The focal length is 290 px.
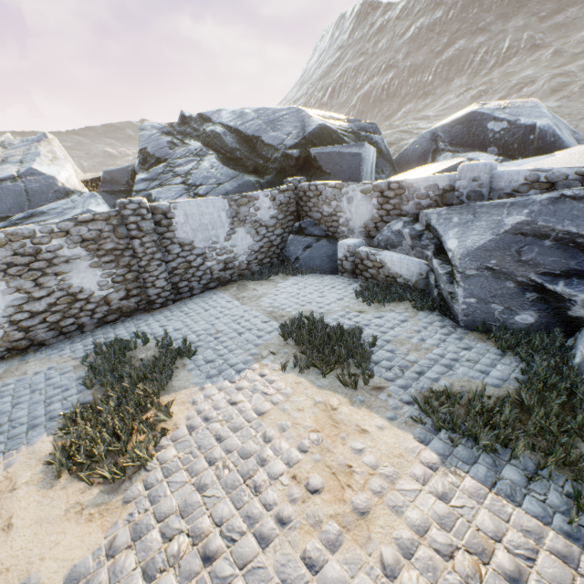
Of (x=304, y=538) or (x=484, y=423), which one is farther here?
(x=484, y=423)

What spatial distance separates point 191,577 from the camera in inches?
111

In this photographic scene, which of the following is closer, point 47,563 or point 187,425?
point 47,563

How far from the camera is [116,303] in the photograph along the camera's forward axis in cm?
835

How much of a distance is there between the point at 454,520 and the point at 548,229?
535cm

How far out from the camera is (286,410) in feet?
15.3

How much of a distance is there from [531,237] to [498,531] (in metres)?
5.13

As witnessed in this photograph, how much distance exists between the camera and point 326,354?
573 centimetres

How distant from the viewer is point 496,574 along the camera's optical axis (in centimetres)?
261

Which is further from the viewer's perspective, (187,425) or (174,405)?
(174,405)

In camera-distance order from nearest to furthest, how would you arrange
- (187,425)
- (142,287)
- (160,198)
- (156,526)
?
(156,526) → (187,425) → (142,287) → (160,198)

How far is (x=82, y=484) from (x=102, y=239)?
6.01m

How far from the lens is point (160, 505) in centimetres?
348

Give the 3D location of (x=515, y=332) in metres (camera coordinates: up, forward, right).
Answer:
(-0.80, 5.76, 4.40)

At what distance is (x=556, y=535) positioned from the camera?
111 inches

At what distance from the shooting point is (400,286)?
8.38 m

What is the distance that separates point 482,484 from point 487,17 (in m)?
92.9

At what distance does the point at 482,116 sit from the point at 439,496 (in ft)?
56.2

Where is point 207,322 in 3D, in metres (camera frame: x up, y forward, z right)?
(-0.82, 7.82, -2.26)

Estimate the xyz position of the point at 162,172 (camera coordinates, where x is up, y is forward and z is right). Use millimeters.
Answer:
(5808, 14242, -6298)

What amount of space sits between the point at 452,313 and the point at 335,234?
525 cm

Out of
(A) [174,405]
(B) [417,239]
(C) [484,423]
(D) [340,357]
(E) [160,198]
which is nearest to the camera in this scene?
(C) [484,423]

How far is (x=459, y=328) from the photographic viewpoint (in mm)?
6312
